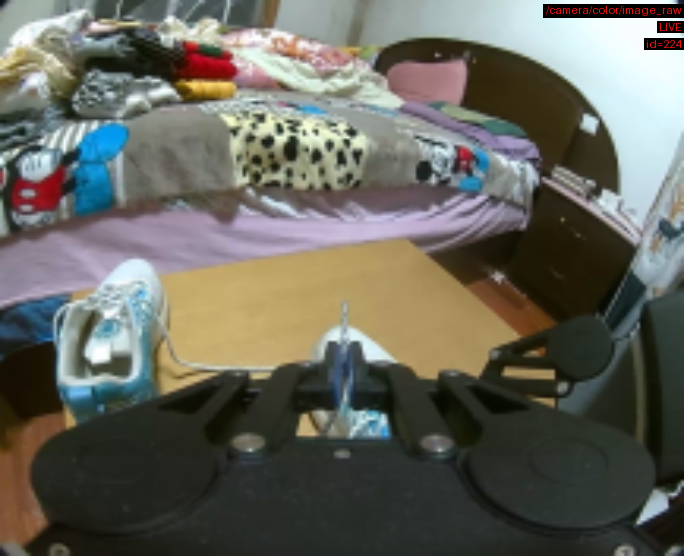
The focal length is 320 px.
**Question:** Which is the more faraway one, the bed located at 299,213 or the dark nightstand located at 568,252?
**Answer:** dark nightstand

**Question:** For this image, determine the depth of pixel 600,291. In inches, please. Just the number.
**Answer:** 36.4

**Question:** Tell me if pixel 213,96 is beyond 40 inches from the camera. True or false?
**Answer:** false

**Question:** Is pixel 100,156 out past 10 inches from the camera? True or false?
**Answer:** true

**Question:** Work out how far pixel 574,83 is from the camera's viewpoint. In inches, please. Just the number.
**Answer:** 40.6

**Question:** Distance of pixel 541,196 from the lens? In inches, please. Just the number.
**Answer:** 43.4

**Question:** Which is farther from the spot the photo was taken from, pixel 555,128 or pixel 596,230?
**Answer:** pixel 555,128

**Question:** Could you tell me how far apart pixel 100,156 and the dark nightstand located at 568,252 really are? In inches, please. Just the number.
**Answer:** 55.8

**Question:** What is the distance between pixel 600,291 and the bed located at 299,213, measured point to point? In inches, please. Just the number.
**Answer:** 44.3

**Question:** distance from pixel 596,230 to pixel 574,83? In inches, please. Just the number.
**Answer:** 31.5

